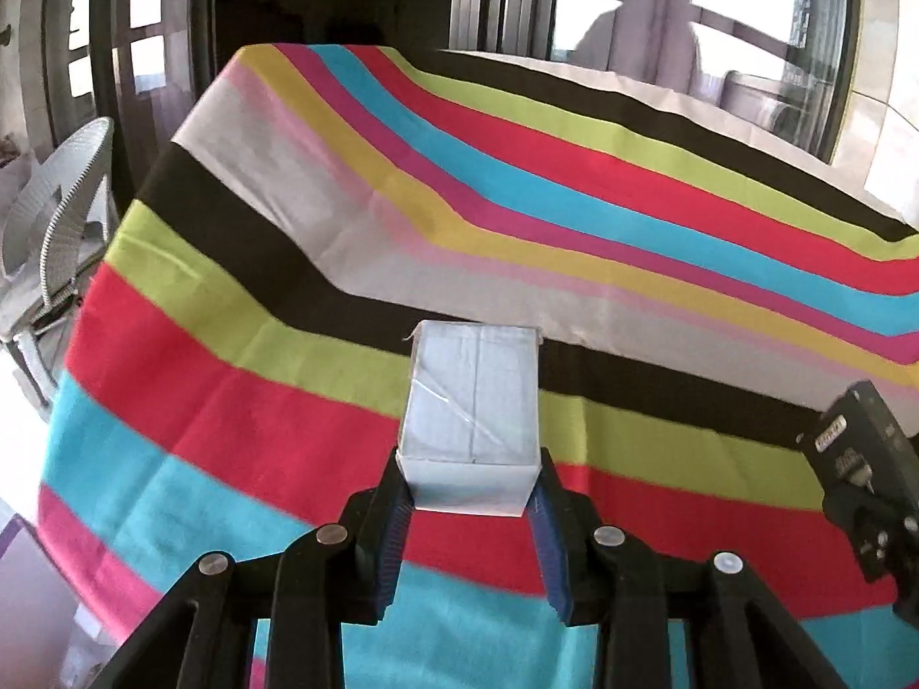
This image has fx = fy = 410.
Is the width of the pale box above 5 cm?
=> No.
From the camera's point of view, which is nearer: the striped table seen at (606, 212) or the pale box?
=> pale box
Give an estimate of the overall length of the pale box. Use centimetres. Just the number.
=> 5.3
